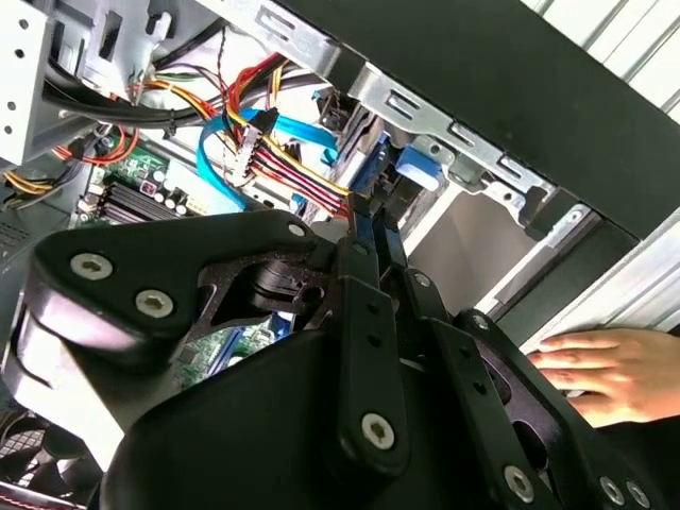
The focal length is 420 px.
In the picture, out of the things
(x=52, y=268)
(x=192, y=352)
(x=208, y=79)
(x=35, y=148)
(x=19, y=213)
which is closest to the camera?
(x=52, y=268)

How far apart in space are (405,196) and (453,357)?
0.10m

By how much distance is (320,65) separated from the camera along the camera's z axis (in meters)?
0.14

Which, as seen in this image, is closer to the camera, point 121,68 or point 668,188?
point 668,188

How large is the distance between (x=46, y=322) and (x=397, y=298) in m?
0.09

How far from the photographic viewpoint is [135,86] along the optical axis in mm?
247

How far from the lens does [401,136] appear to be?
0.16 meters

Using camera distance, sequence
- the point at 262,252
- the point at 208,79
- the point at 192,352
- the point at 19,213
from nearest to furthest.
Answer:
the point at 262,252 < the point at 208,79 < the point at 19,213 < the point at 192,352

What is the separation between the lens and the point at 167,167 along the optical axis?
320 millimetres

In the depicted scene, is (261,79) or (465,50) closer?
(465,50)

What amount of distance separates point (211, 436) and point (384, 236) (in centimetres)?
9.8

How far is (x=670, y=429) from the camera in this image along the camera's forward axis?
486mm

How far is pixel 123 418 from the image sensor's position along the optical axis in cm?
6.3

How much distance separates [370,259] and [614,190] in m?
0.10

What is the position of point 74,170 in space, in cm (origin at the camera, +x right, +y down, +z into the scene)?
(-19.9, -6.2, 31.5)

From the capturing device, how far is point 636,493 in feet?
0.27

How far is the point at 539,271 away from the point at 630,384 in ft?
0.99

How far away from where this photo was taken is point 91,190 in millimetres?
308

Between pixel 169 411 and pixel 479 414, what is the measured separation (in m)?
0.05

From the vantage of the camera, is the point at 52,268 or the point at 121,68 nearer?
the point at 52,268

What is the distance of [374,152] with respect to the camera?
172 mm

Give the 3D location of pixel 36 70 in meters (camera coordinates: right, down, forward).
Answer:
(-0.106, -0.064, 0.146)

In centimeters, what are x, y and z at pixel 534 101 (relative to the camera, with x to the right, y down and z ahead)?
(6.3, -4.9, 13.4)
